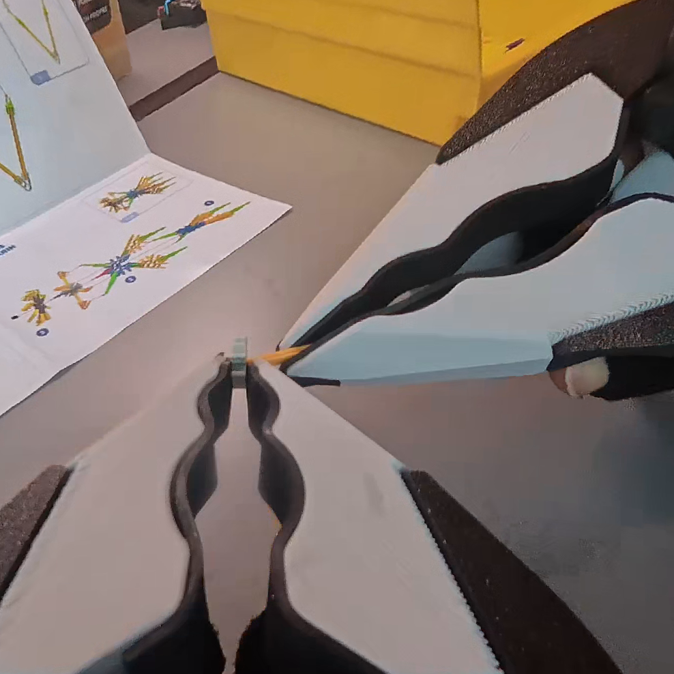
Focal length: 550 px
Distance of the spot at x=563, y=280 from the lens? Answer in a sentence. The spot at x=563, y=280 appears at a camera distance of 5.6 inches.
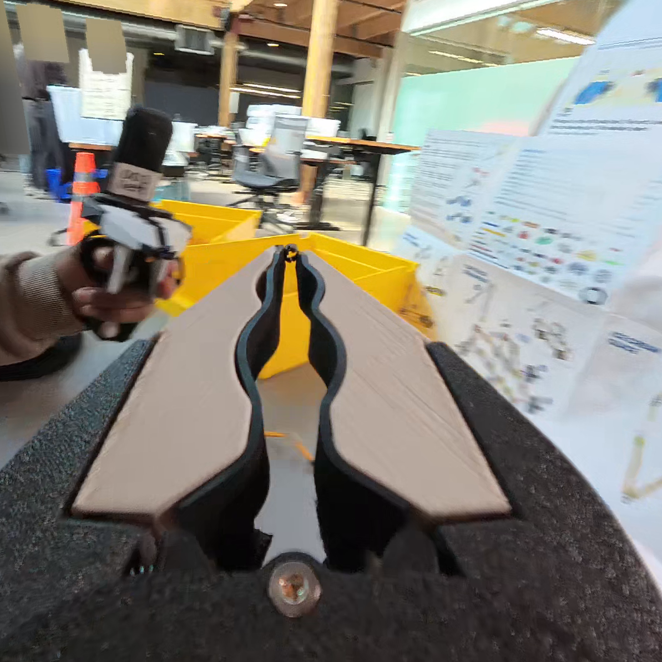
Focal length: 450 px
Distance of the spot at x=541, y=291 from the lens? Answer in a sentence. The spot at x=541, y=291 appears at a camera distance of 18.1 inches.
